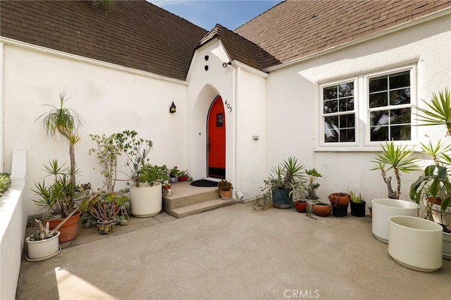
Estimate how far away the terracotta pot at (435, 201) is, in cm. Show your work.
Opposite edges: (427, 198), (441, 201)
True size: about 23.1 cm
Size in pixels = sqrt((441 - 427)^2 + (201 - 198)^2) = 14 px
Focal length: about 210 px
Depth = focal length * true size / size in pixels = 210 * 23.1 / 14 = 346.5 cm
